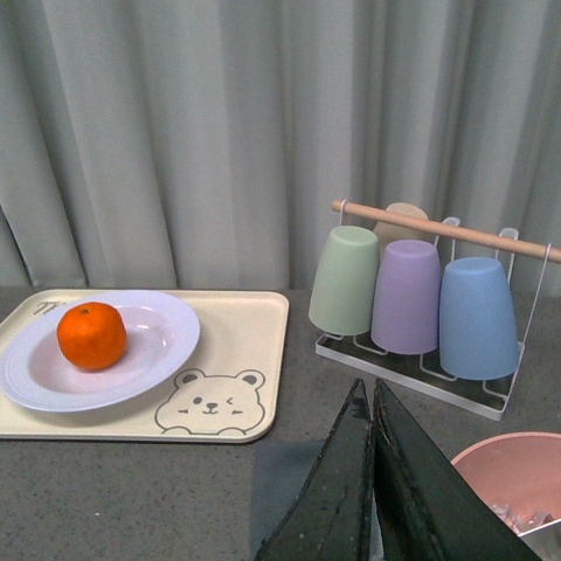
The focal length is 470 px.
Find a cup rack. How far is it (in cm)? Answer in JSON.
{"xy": [485, 397], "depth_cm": 51.2}
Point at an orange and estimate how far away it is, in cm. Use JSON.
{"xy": [90, 332], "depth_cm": 52.0}
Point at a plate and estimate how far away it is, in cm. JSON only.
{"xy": [39, 379], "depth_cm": 51.6}
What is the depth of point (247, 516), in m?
0.397
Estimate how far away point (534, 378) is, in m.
0.551
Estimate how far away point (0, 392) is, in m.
0.528
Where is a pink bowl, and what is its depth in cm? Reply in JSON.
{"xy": [558, 473], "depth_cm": 35.6}
